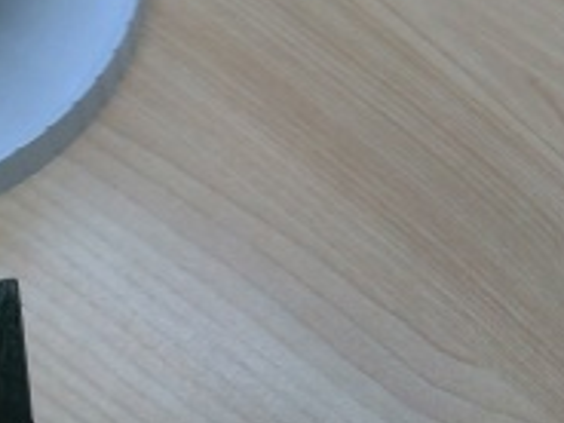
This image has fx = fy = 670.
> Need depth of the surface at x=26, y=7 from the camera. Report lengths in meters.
Its depth is about 0.190 m.
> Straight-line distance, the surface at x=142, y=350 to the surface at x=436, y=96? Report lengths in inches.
4.9 in
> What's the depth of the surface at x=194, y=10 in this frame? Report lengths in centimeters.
About 21.6 cm.
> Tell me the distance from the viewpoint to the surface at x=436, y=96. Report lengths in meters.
It's 0.221 m away.
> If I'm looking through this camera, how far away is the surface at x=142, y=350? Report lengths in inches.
That's 6.7 in.
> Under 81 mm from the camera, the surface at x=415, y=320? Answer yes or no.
No.
